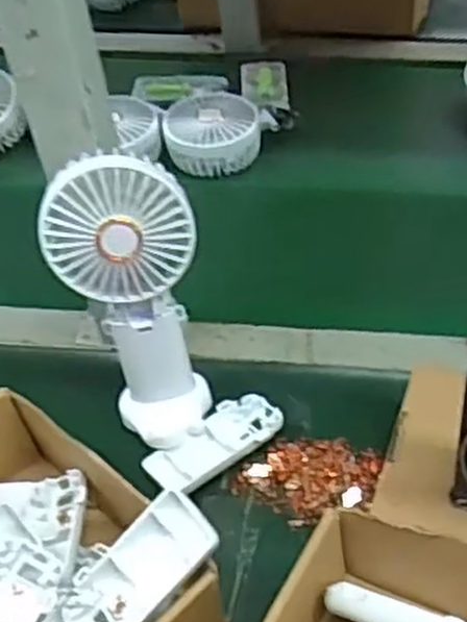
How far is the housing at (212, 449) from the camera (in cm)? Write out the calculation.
Edges: (155, 482), (271, 403)
Real size ≈ 9.6 cm
Apparent size = sqrt((271 - 155)^2 + (482 - 403)^2) = 140 px
Focal length ≈ 820 px
Depth = focal length * real size / apparent size = 820 * 9.6 / 140 = 56.2 cm
